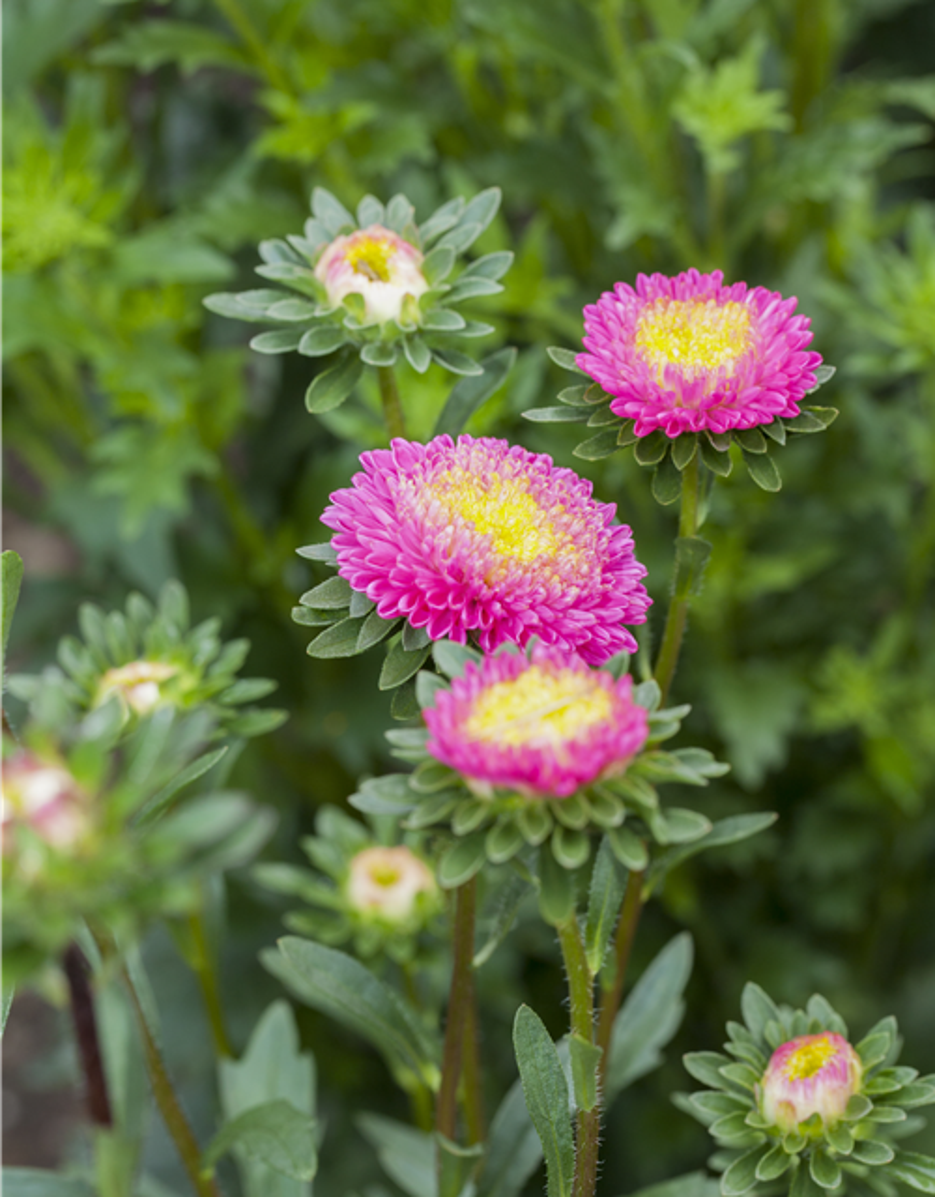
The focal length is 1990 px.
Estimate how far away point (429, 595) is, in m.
0.34
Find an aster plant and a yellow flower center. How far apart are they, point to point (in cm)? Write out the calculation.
Aster plant: at (470, 556), depth ≈ 34.8 cm
Yellow flower center: at (539, 707), depth ≈ 32.1 cm
Difference in the image plane ≈ 2.7 cm
Depth difference = 34.8 - 32.1 = 2.7 cm
Total distance = √(difference in the image plane² + depth difference²) = √(2.7² + 2.7²) = 3.8 cm
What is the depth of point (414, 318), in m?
0.40
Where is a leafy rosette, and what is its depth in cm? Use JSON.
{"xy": [546, 769], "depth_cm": 31.3}
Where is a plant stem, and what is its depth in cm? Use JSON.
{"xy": [457, 1009], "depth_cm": 40.4}
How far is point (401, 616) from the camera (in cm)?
35.8
